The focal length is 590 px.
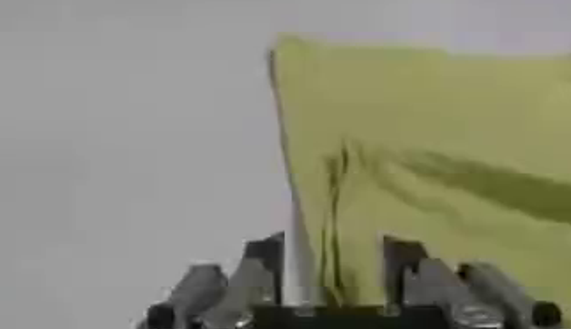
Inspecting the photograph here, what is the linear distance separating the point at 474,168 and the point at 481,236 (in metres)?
0.049

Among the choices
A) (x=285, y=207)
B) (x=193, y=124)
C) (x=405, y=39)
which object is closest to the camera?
(x=285, y=207)

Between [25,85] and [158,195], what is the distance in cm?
14.2

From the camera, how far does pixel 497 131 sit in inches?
14.64

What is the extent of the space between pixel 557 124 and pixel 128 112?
0.924 feet

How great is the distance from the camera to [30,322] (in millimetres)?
232

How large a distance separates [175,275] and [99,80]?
0.184 meters

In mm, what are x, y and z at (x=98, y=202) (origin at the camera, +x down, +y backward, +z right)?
(18, -292, -92)

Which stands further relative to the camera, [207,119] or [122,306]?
[207,119]

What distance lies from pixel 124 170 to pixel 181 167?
0.098 feet

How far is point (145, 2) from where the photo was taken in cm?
50.7

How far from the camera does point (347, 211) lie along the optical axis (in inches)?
11.66

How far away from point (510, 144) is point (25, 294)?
0.278 meters

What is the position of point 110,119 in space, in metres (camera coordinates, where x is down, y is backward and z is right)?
(-0.028, -0.354, -0.105)

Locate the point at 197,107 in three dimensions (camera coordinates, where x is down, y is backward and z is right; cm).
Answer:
(-3.7, -37.5, -5.6)

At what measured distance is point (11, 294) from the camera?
0.242 metres

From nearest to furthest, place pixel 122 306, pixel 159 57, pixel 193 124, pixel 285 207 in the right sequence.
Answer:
pixel 122 306 < pixel 285 207 < pixel 193 124 < pixel 159 57

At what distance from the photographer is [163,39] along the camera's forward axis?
451mm

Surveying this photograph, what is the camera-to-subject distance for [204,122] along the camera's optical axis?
0.360m

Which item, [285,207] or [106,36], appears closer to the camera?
[285,207]

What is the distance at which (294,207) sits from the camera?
0.303 meters

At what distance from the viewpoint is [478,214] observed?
0.308m

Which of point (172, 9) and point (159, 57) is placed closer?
point (159, 57)
